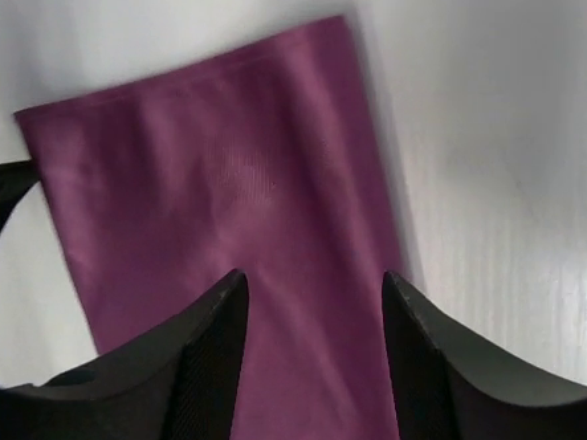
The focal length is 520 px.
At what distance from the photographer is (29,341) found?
423mm

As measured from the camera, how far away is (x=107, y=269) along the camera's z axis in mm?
320

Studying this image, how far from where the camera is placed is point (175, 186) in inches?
10.17

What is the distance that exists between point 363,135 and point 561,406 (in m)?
0.151

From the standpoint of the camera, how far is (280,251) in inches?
9.07

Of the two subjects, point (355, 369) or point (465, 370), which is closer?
point (465, 370)

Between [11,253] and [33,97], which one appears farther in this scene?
[11,253]

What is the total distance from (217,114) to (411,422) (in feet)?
0.538

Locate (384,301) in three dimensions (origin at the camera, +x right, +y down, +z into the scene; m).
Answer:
(0.025, 0.022, 0.138)

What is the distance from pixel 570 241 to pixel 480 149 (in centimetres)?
4.1

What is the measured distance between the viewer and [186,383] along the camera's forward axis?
0.081 meters

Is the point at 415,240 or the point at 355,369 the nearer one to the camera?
the point at 415,240

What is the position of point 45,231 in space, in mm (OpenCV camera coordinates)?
(-164, 7, 352)

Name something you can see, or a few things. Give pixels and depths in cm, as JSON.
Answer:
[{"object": "napkin", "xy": [225, 191], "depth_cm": 23.9}]

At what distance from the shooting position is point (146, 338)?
9.5 centimetres

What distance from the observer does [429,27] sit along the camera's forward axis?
0.543 ft

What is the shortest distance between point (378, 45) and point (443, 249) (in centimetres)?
7.6

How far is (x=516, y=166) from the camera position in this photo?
16.2 centimetres
